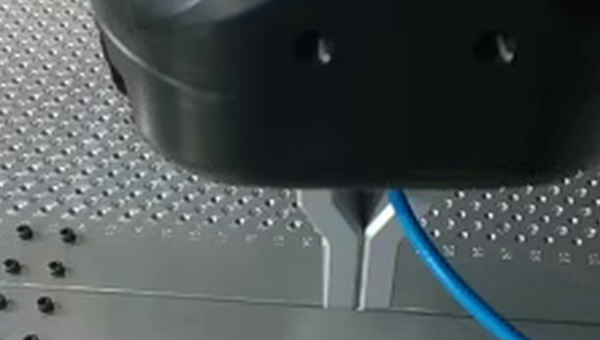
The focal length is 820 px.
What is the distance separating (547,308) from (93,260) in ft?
1.007

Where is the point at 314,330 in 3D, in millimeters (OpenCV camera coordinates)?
(10, 103, 520)

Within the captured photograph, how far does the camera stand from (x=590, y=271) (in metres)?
0.561

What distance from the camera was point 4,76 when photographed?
2.286 ft

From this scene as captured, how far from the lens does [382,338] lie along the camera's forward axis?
516 mm

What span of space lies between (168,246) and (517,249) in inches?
9.59

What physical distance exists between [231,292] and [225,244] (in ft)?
0.140

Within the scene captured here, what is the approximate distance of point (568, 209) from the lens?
603 millimetres

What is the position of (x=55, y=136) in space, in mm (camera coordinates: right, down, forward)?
(-191, -26, 646)

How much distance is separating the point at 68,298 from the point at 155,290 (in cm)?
5.6

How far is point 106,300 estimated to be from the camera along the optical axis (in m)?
0.533

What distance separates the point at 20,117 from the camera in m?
0.660

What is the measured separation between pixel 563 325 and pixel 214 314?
227mm

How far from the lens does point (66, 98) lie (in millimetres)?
678

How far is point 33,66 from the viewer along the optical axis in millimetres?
707

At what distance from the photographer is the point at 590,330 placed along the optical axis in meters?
0.525

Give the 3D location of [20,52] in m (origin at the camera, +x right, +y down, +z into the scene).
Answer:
(-0.240, -0.100, 0.719)
